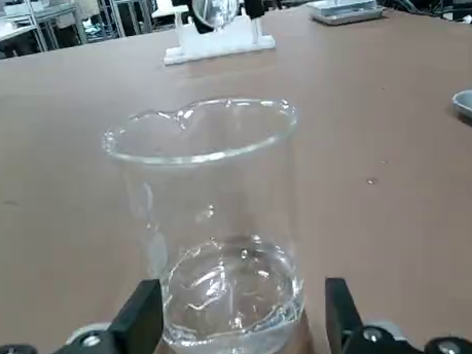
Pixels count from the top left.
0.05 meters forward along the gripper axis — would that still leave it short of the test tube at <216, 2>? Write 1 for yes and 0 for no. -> 1
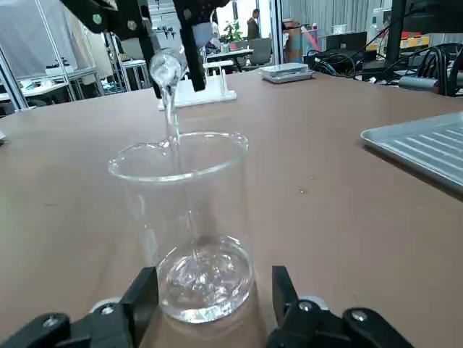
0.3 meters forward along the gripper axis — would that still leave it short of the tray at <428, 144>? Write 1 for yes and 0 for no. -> 0
